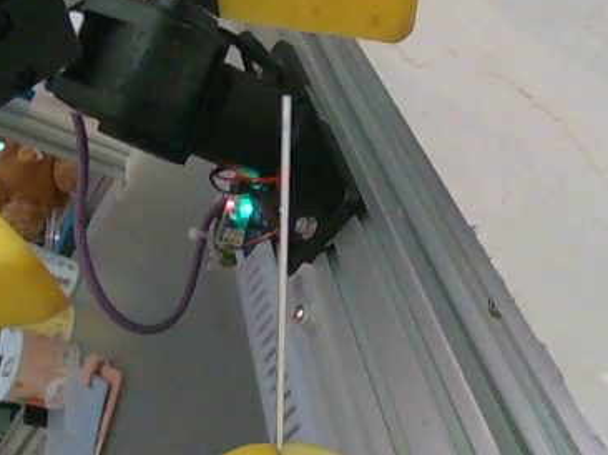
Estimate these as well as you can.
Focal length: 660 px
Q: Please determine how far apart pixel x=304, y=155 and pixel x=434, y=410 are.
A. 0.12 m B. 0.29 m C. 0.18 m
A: C
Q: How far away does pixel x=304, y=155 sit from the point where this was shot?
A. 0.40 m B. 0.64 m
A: A
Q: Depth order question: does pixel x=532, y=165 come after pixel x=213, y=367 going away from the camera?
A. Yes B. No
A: B
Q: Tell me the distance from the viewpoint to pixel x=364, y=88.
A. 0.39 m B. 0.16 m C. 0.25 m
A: A
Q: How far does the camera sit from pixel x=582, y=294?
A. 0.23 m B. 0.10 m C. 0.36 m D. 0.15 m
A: A
